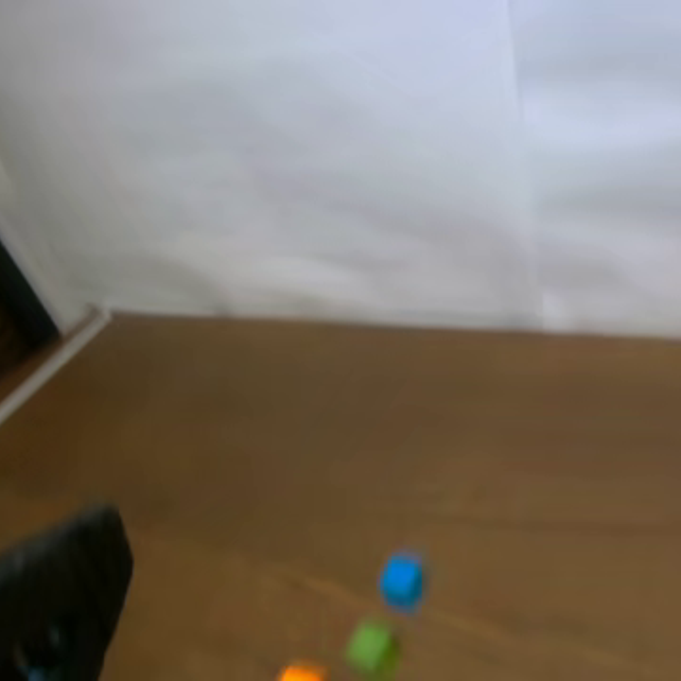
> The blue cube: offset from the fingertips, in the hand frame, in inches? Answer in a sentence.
From the current fingertip position, the blue cube is reached by moving 0.8 inches left, 13.0 inches down and 10.9 inches forward.
